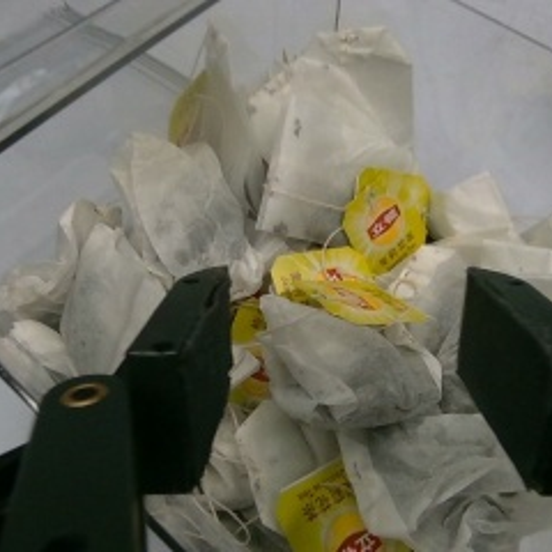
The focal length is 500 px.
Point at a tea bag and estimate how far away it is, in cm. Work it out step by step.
Position in the image: (350, 380)
Edges: (324, 426), (357, 328)
Apparent size = sqrt((357 - 324)^2 + (426 - 328)^2) = 103 px
Physical size: about 2.4 cm
Distance = focal length * physical size / apparent size = 500 * 2.4 / 103 = 11.7 cm
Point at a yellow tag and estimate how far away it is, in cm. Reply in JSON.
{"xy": [385, 226], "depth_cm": 16.3}
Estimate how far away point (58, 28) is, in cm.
27.9
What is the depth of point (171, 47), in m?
0.275
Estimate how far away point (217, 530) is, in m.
0.122
